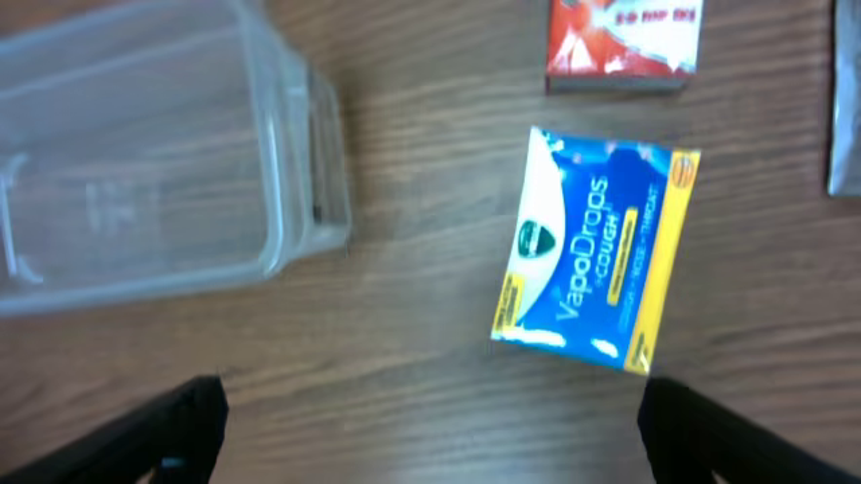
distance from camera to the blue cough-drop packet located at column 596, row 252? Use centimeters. About 22 cm.
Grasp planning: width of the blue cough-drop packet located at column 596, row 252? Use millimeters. About 76 mm.
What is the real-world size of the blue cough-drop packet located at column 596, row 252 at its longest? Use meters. About 0.11 m.
